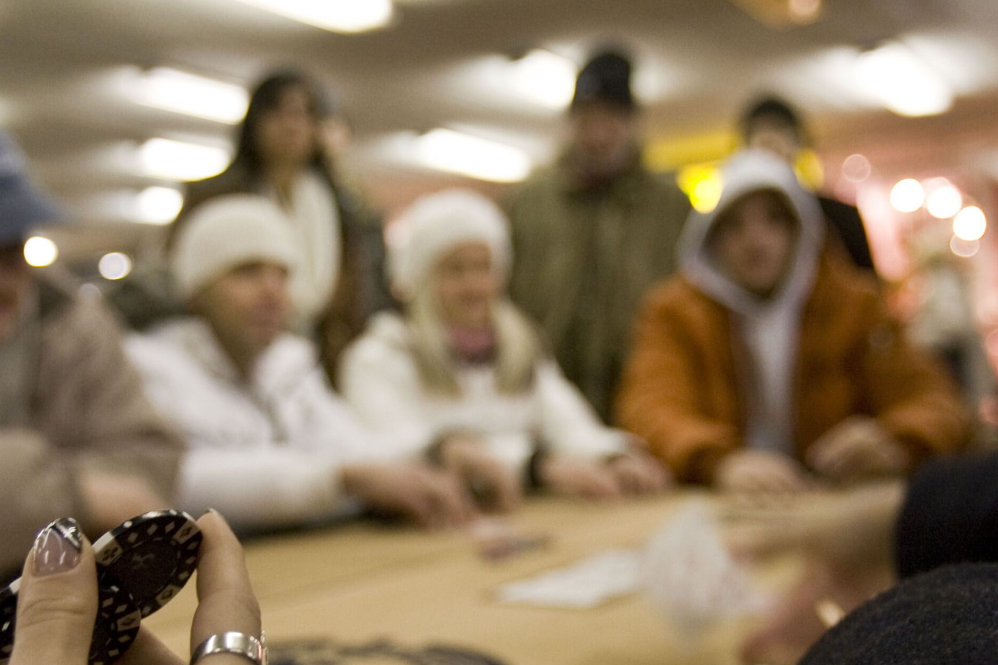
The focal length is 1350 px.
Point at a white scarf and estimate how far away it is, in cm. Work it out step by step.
Pixel: (312, 246)
Opposite edges: (312, 170), (312, 326)
Size in pixels = 326 - 170 = 156 px
True size ≈ 30.7 cm
Depth = focal length × true size / size in pixels = 1350 × 30.7 / 156 = 265.7 cm
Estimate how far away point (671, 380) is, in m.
2.374
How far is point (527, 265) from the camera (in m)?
3.017
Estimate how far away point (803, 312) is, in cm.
233.4
